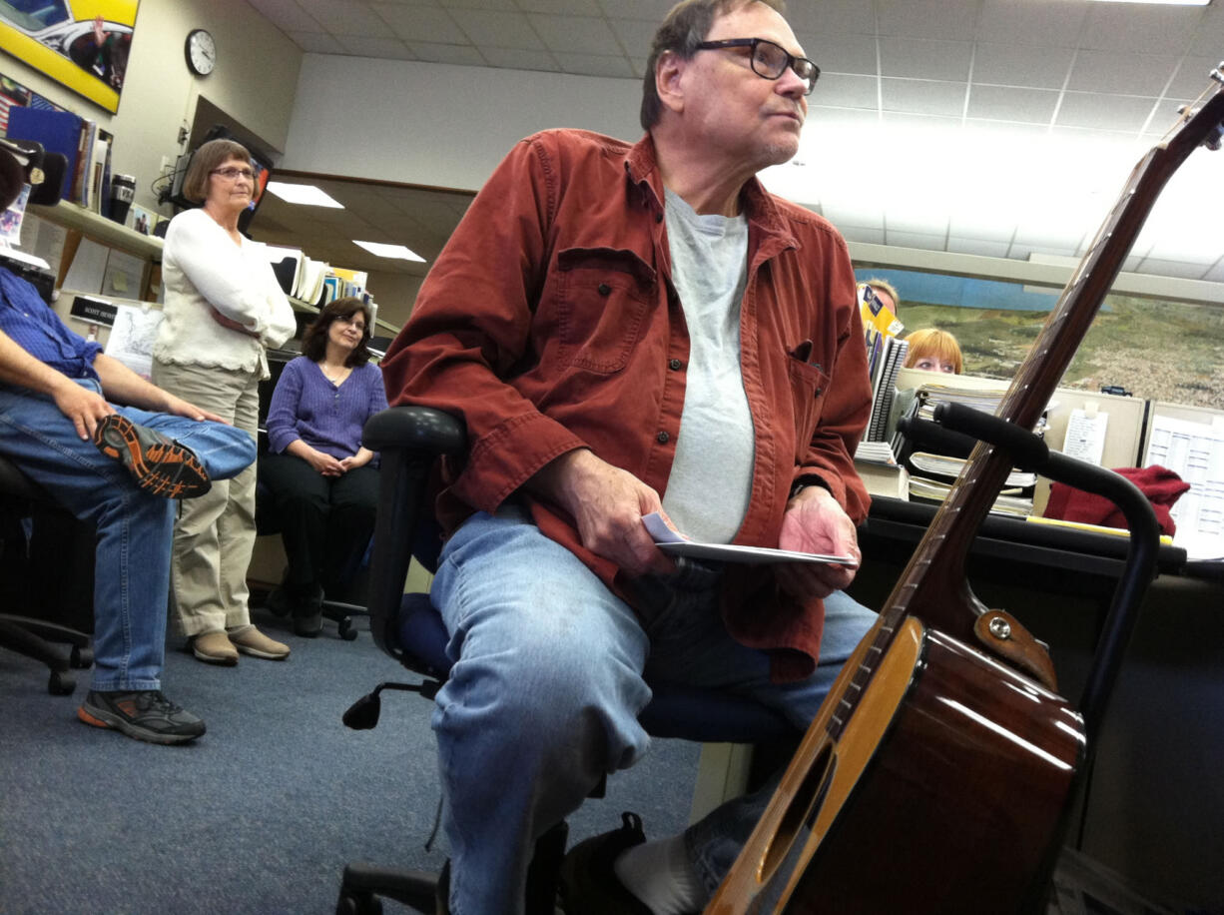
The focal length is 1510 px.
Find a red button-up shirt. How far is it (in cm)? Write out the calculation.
Location: (621, 354)
Edges: (452, 240), (867, 497)
Size in pixels = √((867 - 452)² + (497 - 240)²) = 488 px
True size ≈ 62.9 cm
Depth = focal length × true size / size in pixels = 1510 × 62.9 / 488 = 194.6 cm
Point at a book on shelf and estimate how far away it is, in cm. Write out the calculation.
Location: (943, 488)
Edges: (910, 485), (1032, 507)
Size in pixels = √((1032 - 910)² + (507 - 485)²) = 124 px
True size ≈ 22.3 cm
Depth = focal length × true size / size in pixels = 1510 × 22.3 / 124 = 271.6 cm
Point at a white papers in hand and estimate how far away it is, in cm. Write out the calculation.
Location: (730, 551)
Edges: (646, 529), (855, 566)
Size in pixels = √((855 - 646)² + (566 - 529)²) = 212 px
True size ≈ 23.3 cm
Depth = focal length × true size / size in pixels = 1510 × 23.3 / 212 = 166.0 cm
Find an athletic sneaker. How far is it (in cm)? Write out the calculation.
Location: (141, 715)
Edges: (82, 703), (204, 729)
Size in pixels = √((204 - 82)² + (729 - 703)²) = 125 px
True size ≈ 23.3 cm
Depth = focal length × true size / size in pixels = 1510 × 23.3 / 125 = 281.5 cm
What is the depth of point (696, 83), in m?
2.112
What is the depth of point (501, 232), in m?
1.939
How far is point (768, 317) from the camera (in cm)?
204.3
